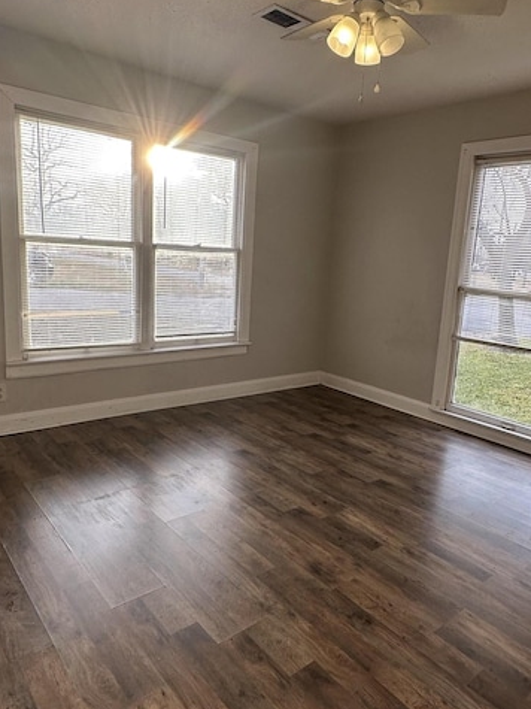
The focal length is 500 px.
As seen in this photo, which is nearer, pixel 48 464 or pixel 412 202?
pixel 48 464

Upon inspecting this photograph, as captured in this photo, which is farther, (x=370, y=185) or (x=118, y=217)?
(x=370, y=185)

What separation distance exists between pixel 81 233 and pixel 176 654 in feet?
9.66

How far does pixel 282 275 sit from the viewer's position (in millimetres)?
4899

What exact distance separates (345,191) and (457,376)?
2.17 meters

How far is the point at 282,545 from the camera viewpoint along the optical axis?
7.90ft

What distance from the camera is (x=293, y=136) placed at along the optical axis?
4665mm

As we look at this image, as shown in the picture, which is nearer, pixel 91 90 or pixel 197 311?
pixel 91 90

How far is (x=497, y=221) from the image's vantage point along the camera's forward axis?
3.73 meters

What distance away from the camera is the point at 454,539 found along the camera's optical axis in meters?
2.47

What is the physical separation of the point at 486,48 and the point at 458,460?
2.64 meters

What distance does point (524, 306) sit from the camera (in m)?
3.60

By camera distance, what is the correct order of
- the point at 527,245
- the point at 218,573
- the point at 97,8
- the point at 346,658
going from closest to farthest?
the point at 346,658 → the point at 218,573 → the point at 97,8 → the point at 527,245

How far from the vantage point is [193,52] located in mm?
3352

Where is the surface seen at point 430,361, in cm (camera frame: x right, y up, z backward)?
(148, -6, -429)

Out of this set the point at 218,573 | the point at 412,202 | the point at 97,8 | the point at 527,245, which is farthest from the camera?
the point at 412,202

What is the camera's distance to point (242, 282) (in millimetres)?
4638

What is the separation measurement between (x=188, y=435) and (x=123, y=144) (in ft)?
7.27

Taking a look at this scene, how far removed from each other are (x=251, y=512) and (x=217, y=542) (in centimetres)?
32

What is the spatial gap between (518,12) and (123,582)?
322cm

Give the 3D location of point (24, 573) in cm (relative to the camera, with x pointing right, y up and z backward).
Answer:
(-99, -91, -220)

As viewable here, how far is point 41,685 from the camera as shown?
1662mm

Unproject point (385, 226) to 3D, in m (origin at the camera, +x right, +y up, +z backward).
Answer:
(1.15, 1.21, -4.58)
